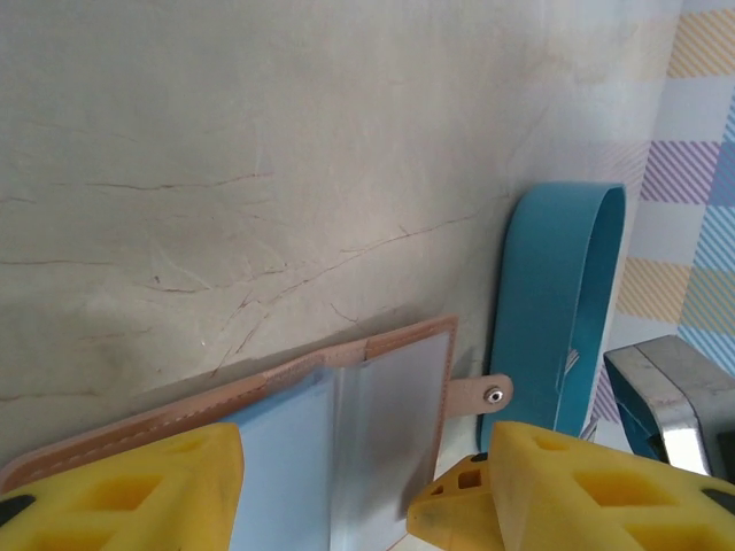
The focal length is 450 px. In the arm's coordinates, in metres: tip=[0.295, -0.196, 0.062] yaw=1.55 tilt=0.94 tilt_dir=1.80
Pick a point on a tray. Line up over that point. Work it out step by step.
Tray: at (557, 287)
Going straight down, the gripper lands at: (238, 389)
Offset right in the picture ≈ 0.164 m
Offset up in the picture ≈ -0.005 m (measured in the arm's xy plane; from this camera angle, the point appears above the landing spot)
Picture right, in the arm's axes = (cos(yaw), sin(yaw)) = (cos(1.55), sin(1.55)) = (0.021, 1.000)
Picture up, in the arm's axes = (-sin(yaw), cos(yaw)) = (-1.000, 0.021)
Move = offset right · picture right + offset up · picture up = 0.164 · (0.021, 1.000) + (-0.005) · (-1.000, 0.021) = (0.008, 0.164) m
Target = tip + move = (0.295, -0.196) + (0.008, 0.164) = (0.303, -0.032) m
Distance to move = √(0.008² + 0.164²) = 0.164 m
Lined up before the move (within 0.02 m)? 0.164 ≥ 0.02, so no
